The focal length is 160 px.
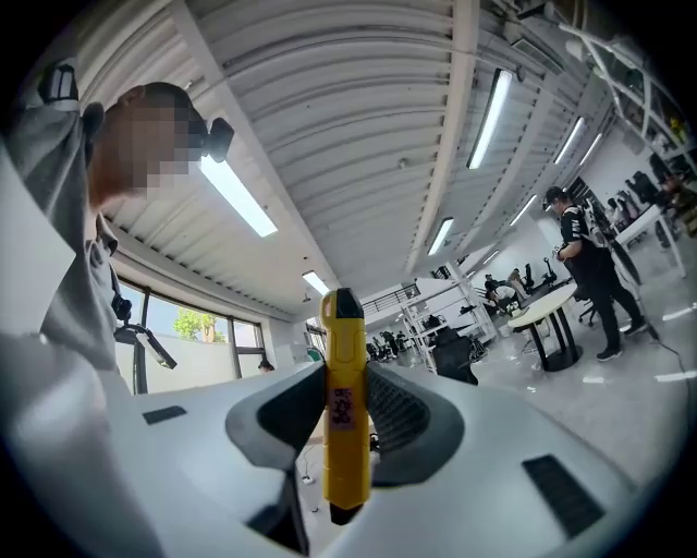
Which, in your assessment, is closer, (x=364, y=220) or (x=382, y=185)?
(x=382, y=185)

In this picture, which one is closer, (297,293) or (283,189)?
(283,189)

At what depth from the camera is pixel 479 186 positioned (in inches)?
93.78

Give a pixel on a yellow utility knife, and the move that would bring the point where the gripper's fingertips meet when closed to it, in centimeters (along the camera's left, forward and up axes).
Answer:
(345, 414), offset (-0.8, -0.9, -3.6)

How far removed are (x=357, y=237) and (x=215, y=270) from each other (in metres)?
2.455

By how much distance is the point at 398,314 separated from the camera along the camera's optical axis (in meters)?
5.318

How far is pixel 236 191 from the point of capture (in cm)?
107.5

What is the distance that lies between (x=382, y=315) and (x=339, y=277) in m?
2.301

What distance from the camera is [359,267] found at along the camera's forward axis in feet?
12.562

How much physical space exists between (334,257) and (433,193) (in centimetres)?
203.9

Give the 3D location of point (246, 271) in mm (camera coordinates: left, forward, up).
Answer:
(1674, 2588, 244)

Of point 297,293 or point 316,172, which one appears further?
point 297,293

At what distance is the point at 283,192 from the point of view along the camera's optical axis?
1.416m

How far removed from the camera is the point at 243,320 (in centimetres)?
350.2

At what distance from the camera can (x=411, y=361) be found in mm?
5119

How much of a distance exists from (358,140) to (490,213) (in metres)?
3.817

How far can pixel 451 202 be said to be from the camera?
8.561ft

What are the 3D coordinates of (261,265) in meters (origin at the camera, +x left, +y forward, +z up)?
(1.386, 2.597, 0.349)
